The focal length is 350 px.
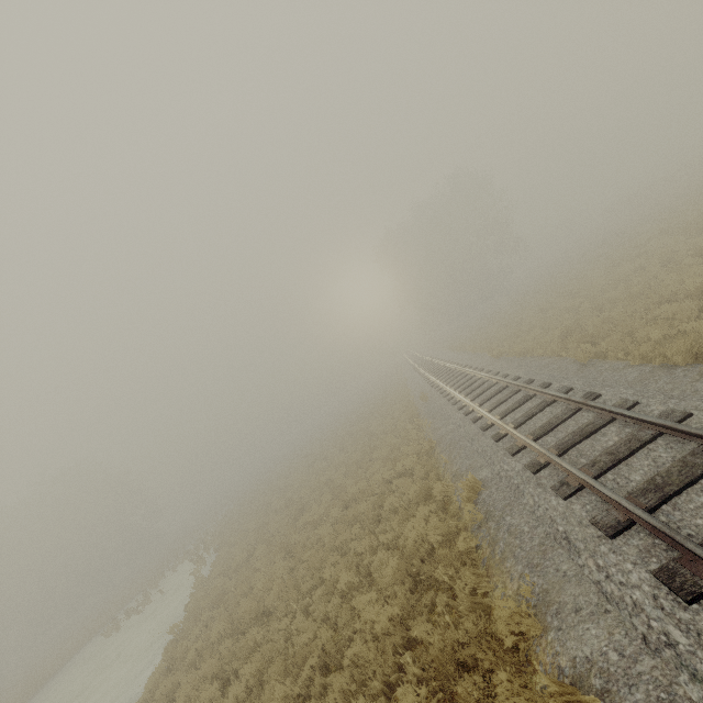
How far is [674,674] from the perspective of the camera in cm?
327

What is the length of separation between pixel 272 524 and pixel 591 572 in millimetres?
17918

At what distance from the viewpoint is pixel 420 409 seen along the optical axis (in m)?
20.8

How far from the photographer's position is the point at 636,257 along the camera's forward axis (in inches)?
721

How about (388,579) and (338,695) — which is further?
(388,579)

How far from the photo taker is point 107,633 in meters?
24.3

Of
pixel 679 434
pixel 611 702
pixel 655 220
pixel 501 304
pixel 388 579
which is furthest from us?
pixel 501 304

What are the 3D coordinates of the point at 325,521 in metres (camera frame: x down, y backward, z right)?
(7.08, -14.66, -1.08)

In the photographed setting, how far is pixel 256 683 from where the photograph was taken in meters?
8.00

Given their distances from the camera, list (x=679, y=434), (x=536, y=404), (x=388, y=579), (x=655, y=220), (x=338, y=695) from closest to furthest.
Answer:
(x=679, y=434), (x=338, y=695), (x=388, y=579), (x=536, y=404), (x=655, y=220)

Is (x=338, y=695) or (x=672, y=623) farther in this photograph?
(x=338, y=695)

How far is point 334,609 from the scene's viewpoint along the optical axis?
7863mm

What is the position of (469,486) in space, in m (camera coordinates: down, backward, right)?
(3.23, -8.43, 2.83)

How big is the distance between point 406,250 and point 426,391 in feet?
107

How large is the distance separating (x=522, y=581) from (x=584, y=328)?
38.3 ft

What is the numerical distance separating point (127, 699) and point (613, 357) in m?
20.8

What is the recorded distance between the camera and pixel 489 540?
22.2ft

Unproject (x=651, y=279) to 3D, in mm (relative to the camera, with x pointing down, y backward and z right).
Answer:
(-2869, -14016, 11979)

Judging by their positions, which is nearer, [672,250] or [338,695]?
[338,695]

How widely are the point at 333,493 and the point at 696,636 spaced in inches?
585
